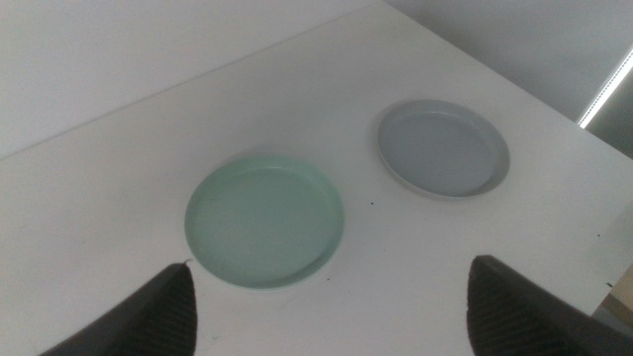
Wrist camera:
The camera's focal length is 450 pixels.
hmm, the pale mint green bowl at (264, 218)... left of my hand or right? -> Left.
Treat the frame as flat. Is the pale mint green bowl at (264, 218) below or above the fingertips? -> In the frame, the pale mint green bowl at (264, 218) is above the fingertips.
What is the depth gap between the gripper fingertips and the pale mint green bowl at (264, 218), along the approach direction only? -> 40.6 cm from the fingertips.
